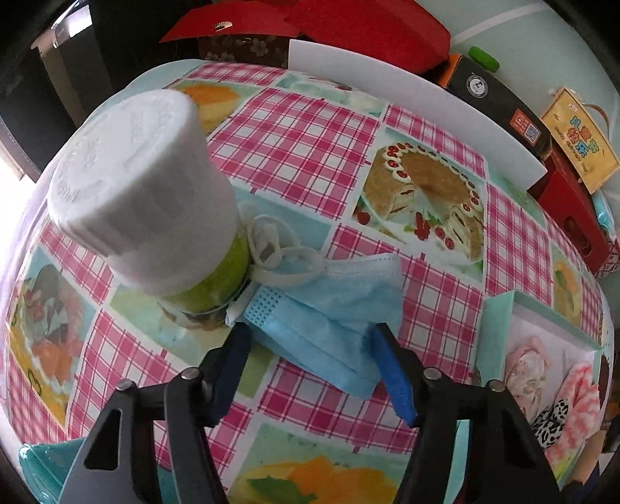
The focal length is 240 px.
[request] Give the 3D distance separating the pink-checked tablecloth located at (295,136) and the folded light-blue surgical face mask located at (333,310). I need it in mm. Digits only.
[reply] 144
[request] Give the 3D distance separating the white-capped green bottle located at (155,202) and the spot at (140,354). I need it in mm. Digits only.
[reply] 116
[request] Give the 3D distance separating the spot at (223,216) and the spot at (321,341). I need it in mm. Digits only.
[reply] 66
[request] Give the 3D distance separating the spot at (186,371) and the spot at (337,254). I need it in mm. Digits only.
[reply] 105
